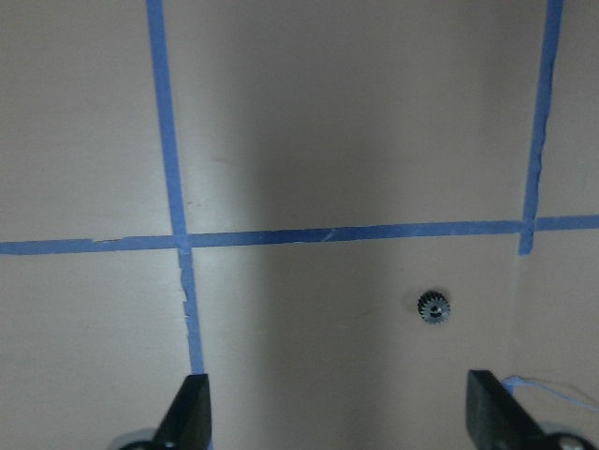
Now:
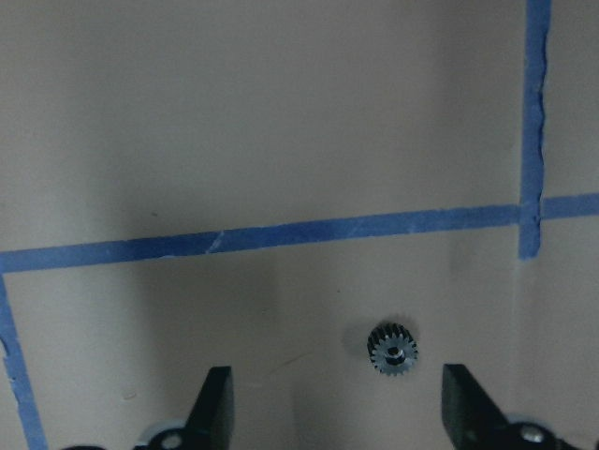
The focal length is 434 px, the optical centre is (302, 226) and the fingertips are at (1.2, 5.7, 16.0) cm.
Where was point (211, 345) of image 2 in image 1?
[316, 299]
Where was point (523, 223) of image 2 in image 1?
[522, 232]
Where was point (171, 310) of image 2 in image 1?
[295, 276]
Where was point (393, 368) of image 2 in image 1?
[434, 319]
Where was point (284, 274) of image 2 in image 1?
[369, 257]
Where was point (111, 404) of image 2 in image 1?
[247, 336]
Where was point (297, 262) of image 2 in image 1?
[378, 250]
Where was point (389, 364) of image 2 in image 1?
[431, 317]
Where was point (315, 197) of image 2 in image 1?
[393, 209]
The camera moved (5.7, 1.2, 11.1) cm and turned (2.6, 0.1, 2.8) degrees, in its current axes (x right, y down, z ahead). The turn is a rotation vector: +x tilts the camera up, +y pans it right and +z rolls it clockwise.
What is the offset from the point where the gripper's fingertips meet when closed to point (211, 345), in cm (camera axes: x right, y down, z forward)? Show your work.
In image 1: (316, 299)
Lens distortion: small
Without the rotation = (316, 299) rotated by (-2.6, -0.1, -2.8) degrees = (319, 319)
Disparity in x = 319 - 211 = 108 px
Pixels from centre = 319 - 302 = 17 px
Depth = (focal length × move right - pixels from centre × move ahead) / disparity = (434 × 5.7 - 17 × 11.1) / 108 = (2473.8 - 188.7) / 108 = 2285.1 / 108 = 21.2 cm
Right of the camera = (x - centre x) × depth / focal length = (211 - 302) × 21.2 / 434 = -4.4 cm
Down from the camera = (y - centre y) × depth / focal length = (345 - 226) × 21.2 / 434 = 5.8 cm
From the fingertips = (right, down, depth) - fingertips = (-4.4, 5.8, 21.2) - (1.2, 5.7, 16.0) = (-5.6, 0.1, 5.2) cm
Is that point where the fingertips would close? no
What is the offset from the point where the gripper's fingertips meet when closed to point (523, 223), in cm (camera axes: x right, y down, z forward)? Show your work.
In image 1: (522, 232)
Lens distortion: small
Without the rotation = (522, 232) rotated by (-2.6, -0.1, -2.8) degrees = (522, 241)
Disparity in y = 241 - 223 = 18 px
Pixels from centre = 241 - 226 = 15 px
Depth = (focal length × move down - pixels from centre × move ahead) / disparity = (434 × 1.2 - 15 × 11.1) / 18 = (520.8 - 166.5) / 18 = 354.3 / 18 = 19.7 cm
Right of the camera = (x - centre x) × depth / focal length = (523 - 302) × 19.7 / 434 = 10.0 cm
Down from the camera = (y - centre y) × depth / focal length = (223 - 226) × 19.7 / 434 = -0.1 cm
From the fingertips = (right, down, depth) - fingertips = (10.0, -0.1, 19.7) - (1.2, 5.7, 16.0) = (8.8, -5.8, 3.7) cm
Is that point where the fingertips would close? no
